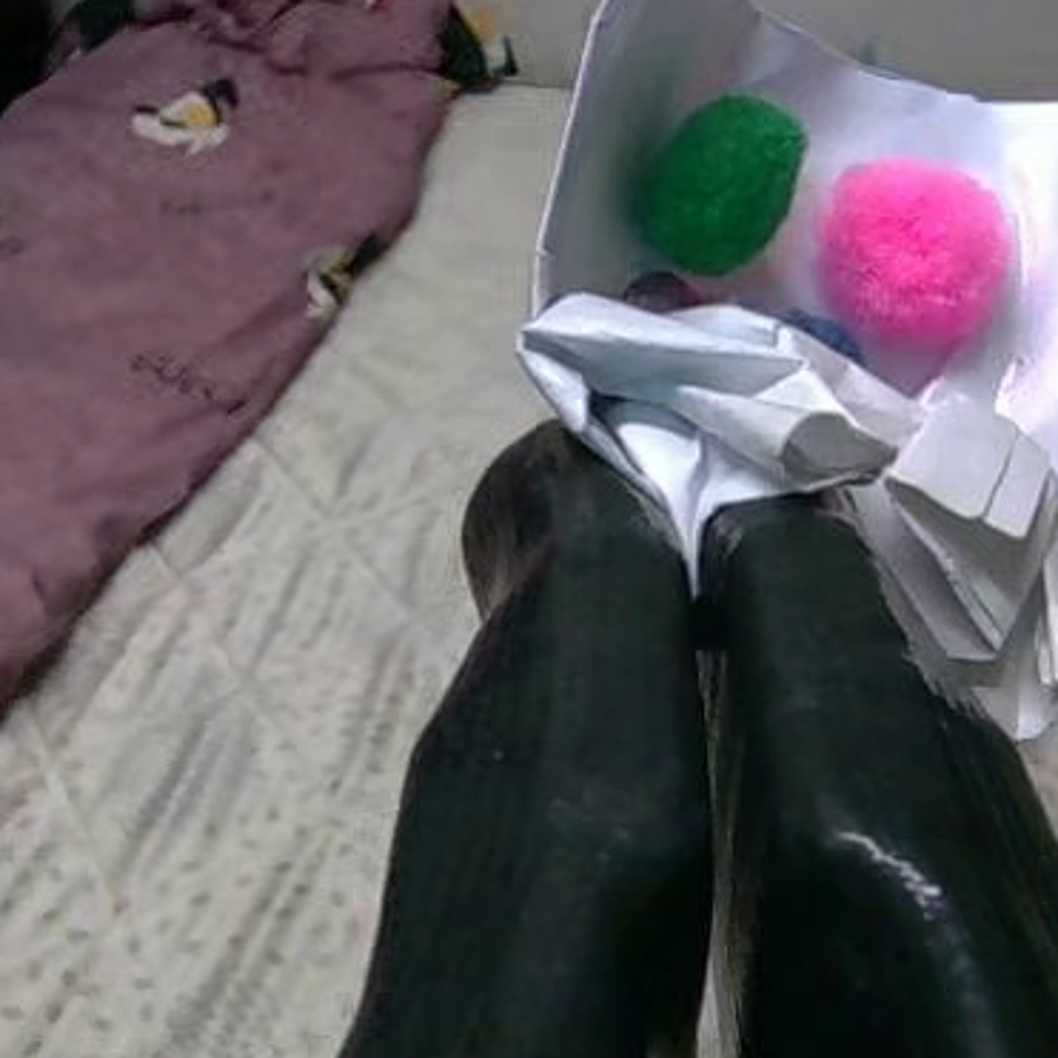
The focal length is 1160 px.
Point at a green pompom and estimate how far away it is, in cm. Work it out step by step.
Position in the image: (720, 178)
Endpoints: (659, 146), (784, 220)
Span in pixels = √((784 - 659)² + (220 - 146)²) = 145 px
Physical span ≈ 1.5 cm
Distance from the camera = focal length · physical span / span in pixels = 1160 · 1.5 / 145 = 12.0 cm
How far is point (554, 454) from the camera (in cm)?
8.7
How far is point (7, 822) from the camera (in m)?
0.532
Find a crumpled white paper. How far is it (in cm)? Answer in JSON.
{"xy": [953, 372], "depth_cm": 12.3}
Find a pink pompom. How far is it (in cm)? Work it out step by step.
Position in the image: (913, 252)
Endpoints: (819, 215), (1002, 295)
Span in pixels = √((1002 - 819)² + (295 - 215)²) = 200 px
Physical span ≈ 2.1 cm
Distance from the camera = focal length · physical span / span in pixels = 1160 · 2.1 / 200 = 12.2 cm
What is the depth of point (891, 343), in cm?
12.1
